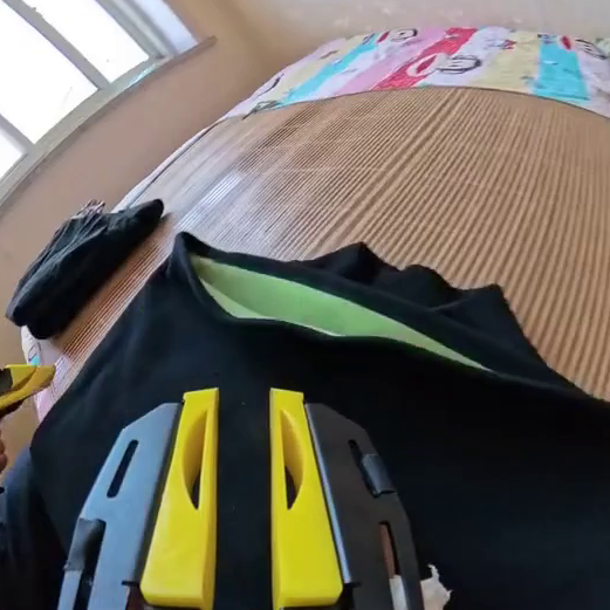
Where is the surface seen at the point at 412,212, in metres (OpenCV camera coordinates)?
(0.142, -0.125, 0.433)

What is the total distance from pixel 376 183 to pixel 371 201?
0.169 feet

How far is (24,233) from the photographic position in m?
1.271

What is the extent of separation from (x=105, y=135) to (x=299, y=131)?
128.8cm

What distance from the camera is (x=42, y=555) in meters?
0.298

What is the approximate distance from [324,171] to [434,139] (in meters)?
0.202

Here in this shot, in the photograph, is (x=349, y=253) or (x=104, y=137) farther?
(x=104, y=137)

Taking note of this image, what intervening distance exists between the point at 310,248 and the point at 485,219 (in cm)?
22.6

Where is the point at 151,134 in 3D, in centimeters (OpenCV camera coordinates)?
(-77.2, -99.5, 162.4)

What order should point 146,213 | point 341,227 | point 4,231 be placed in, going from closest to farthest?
1. point 341,227
2. point 146,213
3. point 4,231

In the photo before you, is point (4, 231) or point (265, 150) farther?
point (4, 231)

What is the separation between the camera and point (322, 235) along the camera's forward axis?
18.23 inches

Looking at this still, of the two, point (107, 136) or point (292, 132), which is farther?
point (107, 136)

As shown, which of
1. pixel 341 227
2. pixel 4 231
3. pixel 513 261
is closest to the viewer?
pixel 513 261

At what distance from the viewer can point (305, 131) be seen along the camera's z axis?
77.2 cm

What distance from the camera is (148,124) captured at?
1596 mm

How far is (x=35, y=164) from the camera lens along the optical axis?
127.1 cm

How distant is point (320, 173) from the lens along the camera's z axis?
592 mm

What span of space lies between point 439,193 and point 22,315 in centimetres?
80.5

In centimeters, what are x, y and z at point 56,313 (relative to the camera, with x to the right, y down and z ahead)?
(-54.5, -1.6, 60.5)

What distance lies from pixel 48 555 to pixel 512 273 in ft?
2.462

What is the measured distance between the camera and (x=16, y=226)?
1.240 m

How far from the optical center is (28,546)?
29.4 cm
